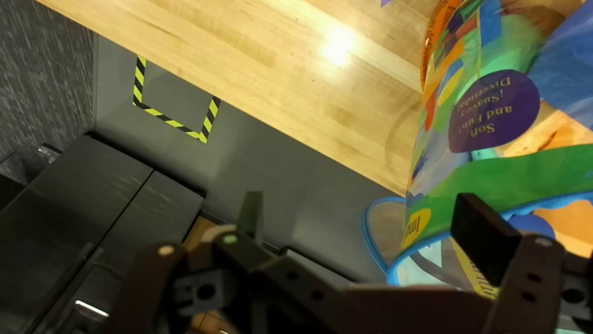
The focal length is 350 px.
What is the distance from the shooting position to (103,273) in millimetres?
1954

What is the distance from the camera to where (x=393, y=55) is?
42.2 cm

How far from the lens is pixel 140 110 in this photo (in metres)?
2.072

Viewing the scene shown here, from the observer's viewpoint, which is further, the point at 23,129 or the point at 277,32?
the point at 23,129

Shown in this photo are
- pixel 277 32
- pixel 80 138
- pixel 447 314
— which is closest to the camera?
pixel 447 314

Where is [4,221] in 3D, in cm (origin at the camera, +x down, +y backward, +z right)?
(29.2, -186.8, -156.6)

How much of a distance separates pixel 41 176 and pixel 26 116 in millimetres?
441

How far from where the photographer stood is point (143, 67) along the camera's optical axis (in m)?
1.833

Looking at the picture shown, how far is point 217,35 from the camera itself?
468mm

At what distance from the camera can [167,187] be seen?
2.406 metres

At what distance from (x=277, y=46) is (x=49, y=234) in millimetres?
2064

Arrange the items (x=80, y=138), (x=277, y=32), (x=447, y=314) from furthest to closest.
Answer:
(x=80, y=138) > (x=277, y=32) > (x=447, y=314)

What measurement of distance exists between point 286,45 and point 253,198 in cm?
35.0

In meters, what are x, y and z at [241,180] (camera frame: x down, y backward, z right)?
(0.087, -2.310, -0.367)

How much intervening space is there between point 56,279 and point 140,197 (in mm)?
644

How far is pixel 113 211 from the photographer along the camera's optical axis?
2150mm

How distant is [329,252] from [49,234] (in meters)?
1.789

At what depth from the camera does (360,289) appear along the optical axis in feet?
0.305

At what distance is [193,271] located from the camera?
108mm

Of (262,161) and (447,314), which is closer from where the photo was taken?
(447,314)

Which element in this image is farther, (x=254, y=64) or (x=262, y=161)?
(x=262, y=161)

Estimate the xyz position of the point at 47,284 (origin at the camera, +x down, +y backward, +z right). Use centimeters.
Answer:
(60.6, -180.0, -128.8)

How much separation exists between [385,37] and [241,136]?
1.662 meters
